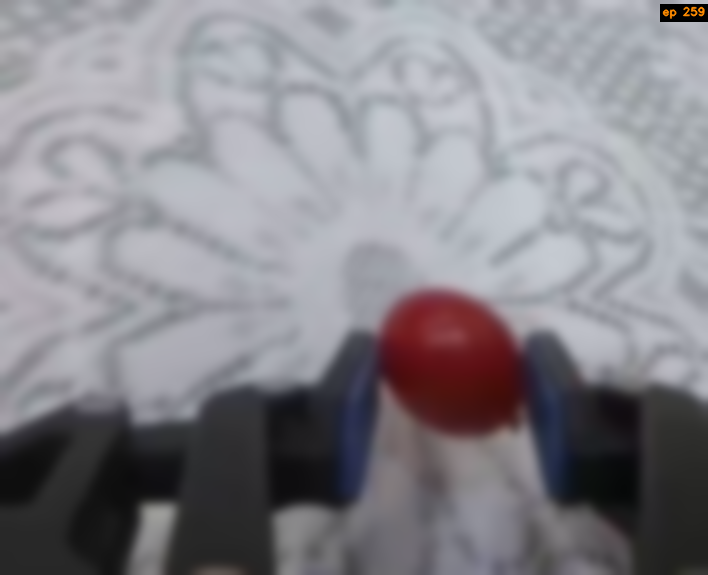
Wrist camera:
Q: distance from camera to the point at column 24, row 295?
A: That's 0.193 m.
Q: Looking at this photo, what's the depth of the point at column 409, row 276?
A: Somewhere near 0.233 m.
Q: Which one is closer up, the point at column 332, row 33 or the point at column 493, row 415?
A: Pretty sure it's the point at column 493, row 415.
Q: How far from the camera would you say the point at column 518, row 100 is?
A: 0.291 m.
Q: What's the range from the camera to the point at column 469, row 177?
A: Around 0.262 m.
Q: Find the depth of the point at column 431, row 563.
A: The camera is 0.190 m from the point at column 431, row 563.
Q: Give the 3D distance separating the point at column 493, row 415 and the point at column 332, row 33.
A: 0.168 m or so.
